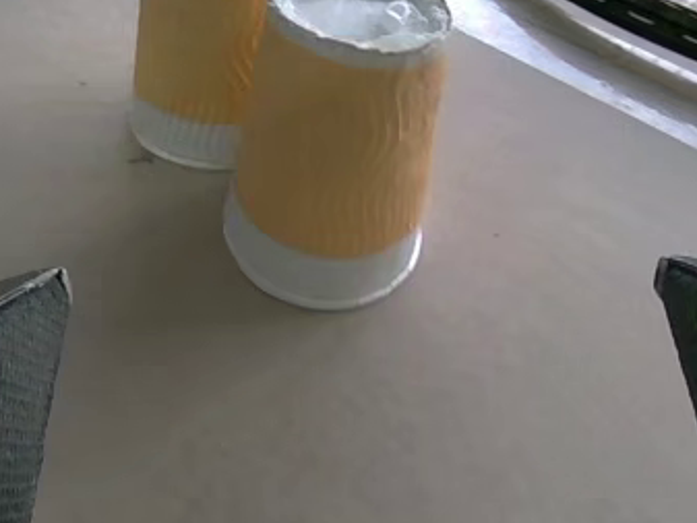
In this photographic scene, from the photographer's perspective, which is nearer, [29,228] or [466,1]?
[29,228]

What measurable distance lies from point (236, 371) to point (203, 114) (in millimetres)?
99

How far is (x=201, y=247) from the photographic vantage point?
0.251m

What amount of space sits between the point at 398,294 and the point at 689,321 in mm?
151

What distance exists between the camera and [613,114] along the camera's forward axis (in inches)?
13.18

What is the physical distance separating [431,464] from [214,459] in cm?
5.4

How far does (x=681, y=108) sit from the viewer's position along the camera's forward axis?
0.346 meters

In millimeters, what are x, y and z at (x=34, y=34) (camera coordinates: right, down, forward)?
(-131, -94, 324)

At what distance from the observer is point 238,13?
258mm

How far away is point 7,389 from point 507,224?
0.217 metres

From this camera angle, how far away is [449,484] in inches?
8.17

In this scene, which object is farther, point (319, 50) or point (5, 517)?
point (319, 50)

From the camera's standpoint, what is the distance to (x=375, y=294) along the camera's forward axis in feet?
0.801

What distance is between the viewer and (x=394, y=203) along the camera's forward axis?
0.779ft

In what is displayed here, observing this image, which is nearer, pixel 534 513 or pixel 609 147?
pixel 534 513

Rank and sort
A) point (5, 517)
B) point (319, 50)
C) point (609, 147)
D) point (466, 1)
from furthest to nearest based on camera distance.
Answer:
1. point (466, 1)
2. point (609, 147)
3. point (319, 50)
4. point (5, 517)

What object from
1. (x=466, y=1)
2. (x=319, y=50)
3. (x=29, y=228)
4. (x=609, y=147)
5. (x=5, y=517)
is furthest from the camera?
(x=466, y=1)

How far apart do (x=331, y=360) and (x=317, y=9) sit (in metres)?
0.095

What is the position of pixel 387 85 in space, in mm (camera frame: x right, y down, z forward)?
(10, -45, 209)

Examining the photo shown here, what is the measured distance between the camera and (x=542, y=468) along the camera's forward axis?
21.5 centimetres

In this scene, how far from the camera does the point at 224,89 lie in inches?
10.69

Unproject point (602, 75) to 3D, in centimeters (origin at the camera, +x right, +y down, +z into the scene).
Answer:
(11.0, -8.1, 35.7)

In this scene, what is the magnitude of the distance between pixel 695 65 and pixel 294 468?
0.924ft
